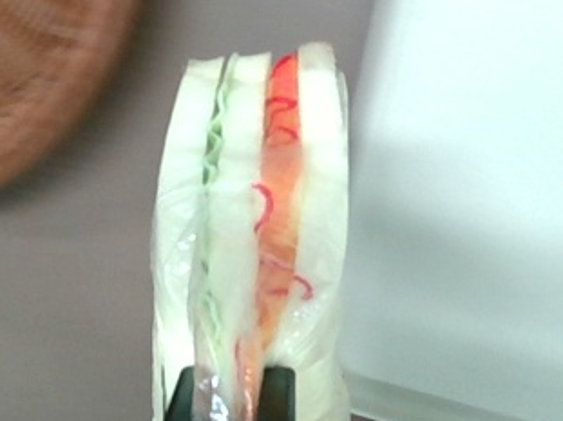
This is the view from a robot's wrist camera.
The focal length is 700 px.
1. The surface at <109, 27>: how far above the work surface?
About 2.1 inches
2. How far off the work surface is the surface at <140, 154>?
About 0.0 inches
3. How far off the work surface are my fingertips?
About 8.7 inches
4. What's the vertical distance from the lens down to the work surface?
About 14.5 inches
